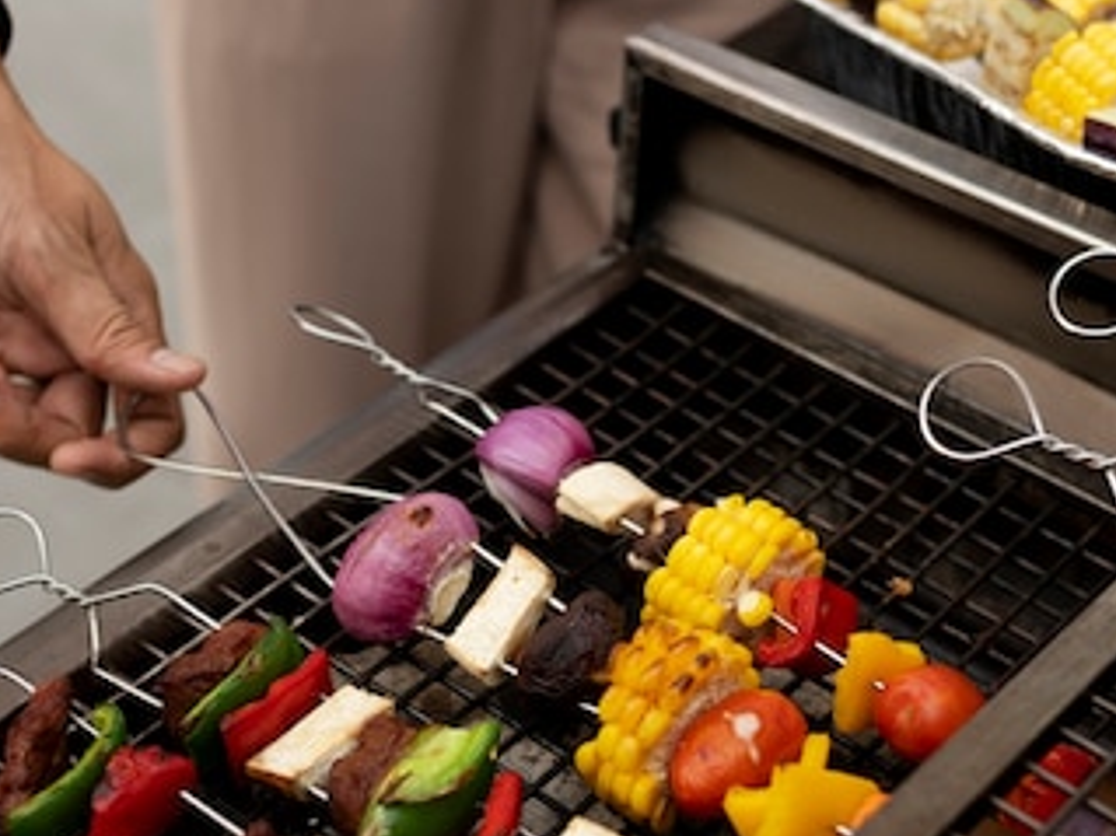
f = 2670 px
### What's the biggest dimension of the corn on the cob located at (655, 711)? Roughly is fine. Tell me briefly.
Maybe 50 mm.

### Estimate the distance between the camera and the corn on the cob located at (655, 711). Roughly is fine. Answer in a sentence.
It's roughly 682 mm from the lens.

